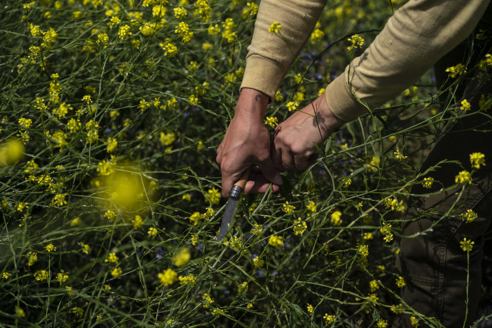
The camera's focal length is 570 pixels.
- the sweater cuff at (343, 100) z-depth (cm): 99
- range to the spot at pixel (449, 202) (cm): 109
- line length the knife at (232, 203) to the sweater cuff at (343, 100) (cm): 27
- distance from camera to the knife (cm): 105
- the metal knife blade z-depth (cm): 105
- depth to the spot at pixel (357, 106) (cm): 99
